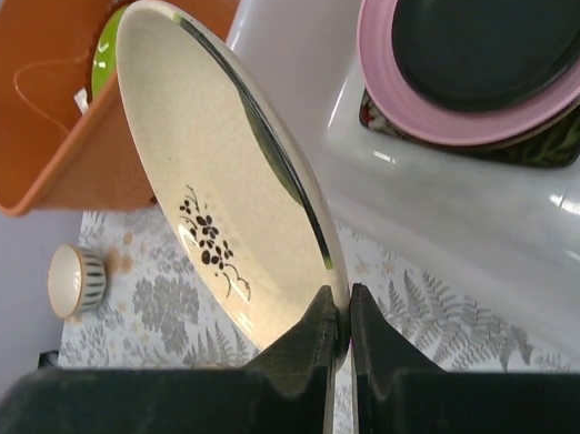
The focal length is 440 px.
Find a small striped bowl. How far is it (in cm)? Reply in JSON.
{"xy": [76, 274], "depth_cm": 64.3}
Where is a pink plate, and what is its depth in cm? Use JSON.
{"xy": [421, 119], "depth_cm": 32.9}
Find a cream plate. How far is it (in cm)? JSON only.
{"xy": [236, 189], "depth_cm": 19.5}
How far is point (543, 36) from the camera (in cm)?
28.9
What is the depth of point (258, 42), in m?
0.362
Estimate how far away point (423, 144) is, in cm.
36.9
